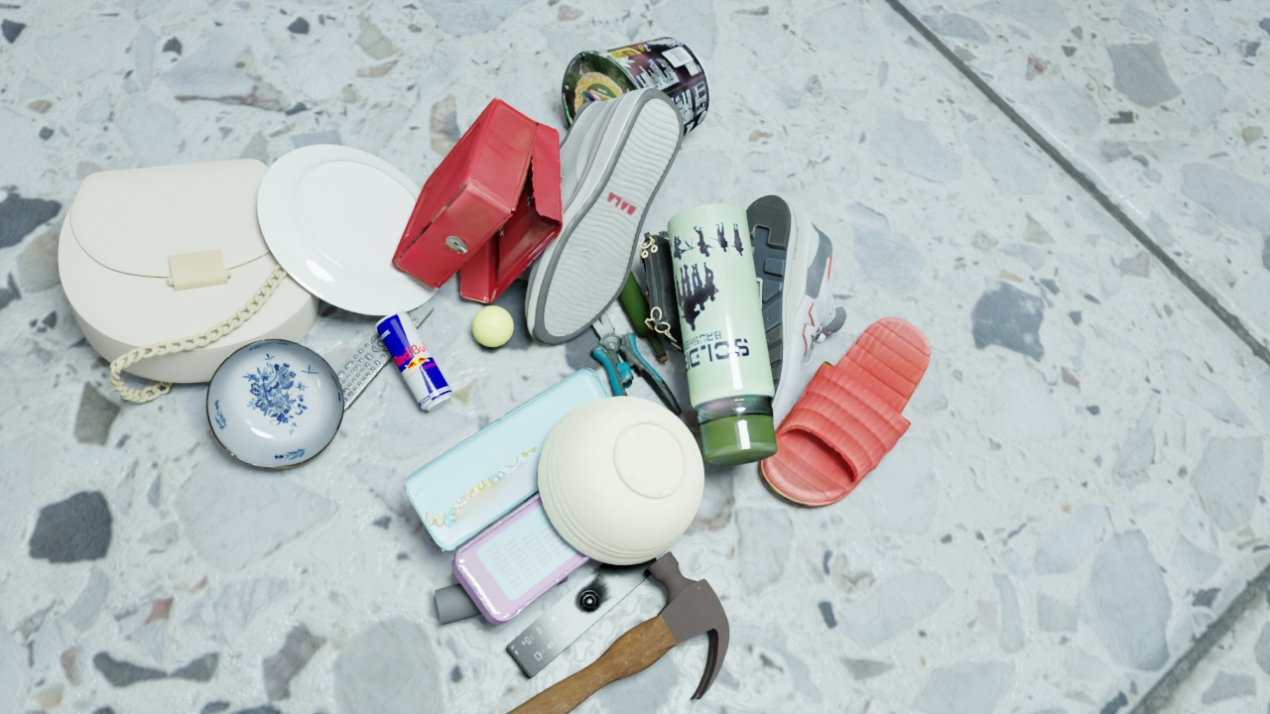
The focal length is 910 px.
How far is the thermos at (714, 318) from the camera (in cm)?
82.8
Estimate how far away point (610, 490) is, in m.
0.743
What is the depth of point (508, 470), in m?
0.781
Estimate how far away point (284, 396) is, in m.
0.787
